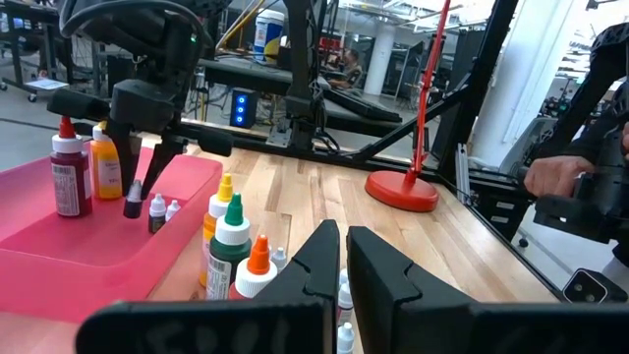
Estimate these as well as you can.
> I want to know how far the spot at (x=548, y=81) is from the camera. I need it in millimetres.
3271 millimetres.
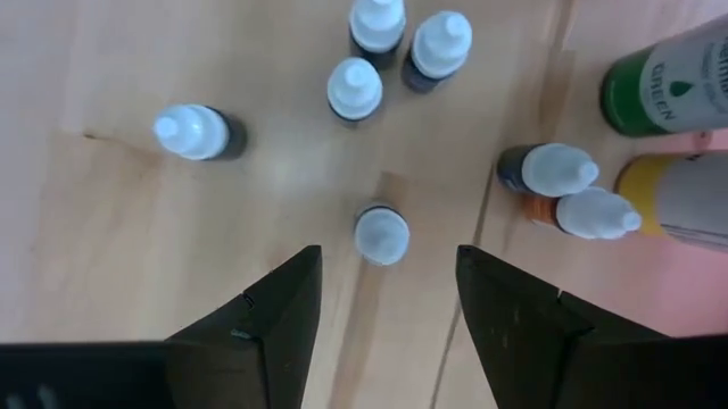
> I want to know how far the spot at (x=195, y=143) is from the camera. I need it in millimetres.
109 millimetres.
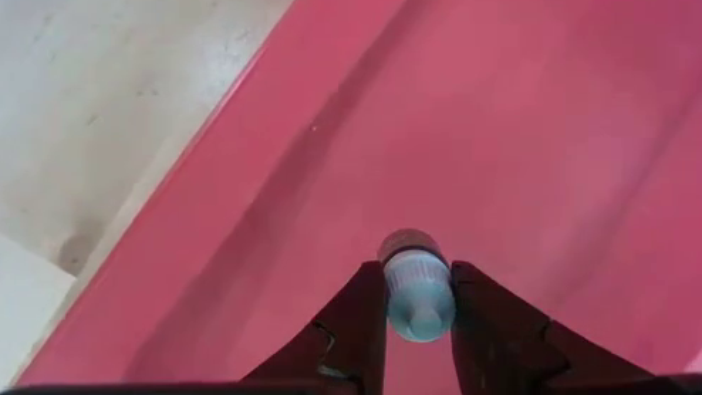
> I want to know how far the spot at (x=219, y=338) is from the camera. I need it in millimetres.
161 millimetres.
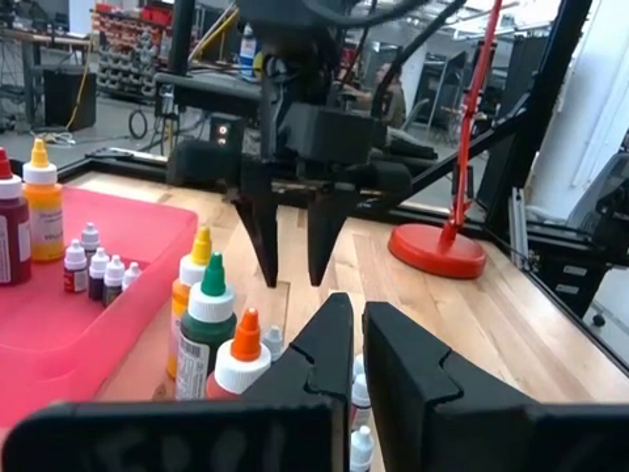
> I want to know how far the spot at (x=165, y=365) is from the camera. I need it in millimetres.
338 millimetres.
